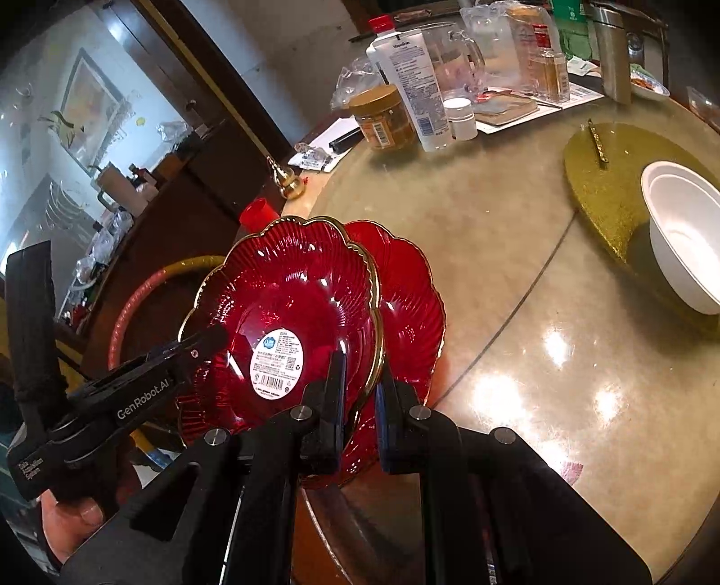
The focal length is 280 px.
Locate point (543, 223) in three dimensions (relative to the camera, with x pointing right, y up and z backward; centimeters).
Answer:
(18.4, 7.0, -22.2)

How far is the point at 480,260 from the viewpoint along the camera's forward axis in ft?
0.77

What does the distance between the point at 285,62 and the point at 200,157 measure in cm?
80.7

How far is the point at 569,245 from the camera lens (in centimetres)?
19.9

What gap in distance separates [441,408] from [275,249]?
0.16 meters

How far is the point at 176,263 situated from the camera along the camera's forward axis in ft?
2.73

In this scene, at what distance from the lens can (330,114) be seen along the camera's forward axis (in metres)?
0.60

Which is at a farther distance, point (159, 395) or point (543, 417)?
point (543, 417)

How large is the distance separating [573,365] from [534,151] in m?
0.27

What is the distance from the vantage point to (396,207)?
315mm

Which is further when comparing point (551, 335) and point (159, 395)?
point (551, 335)

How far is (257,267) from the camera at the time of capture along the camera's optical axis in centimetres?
18.1

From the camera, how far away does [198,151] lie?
965 mm

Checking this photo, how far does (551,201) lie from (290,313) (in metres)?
0.28

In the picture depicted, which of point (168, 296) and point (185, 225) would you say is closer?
point (168, 296)

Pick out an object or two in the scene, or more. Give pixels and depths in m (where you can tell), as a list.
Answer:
- gold mat (602, 189)
- white sticker (276, 365): 0.156 m

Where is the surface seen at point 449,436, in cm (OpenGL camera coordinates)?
(2.5, -3.9, -6.6)

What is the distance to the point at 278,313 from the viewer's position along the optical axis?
171 mm
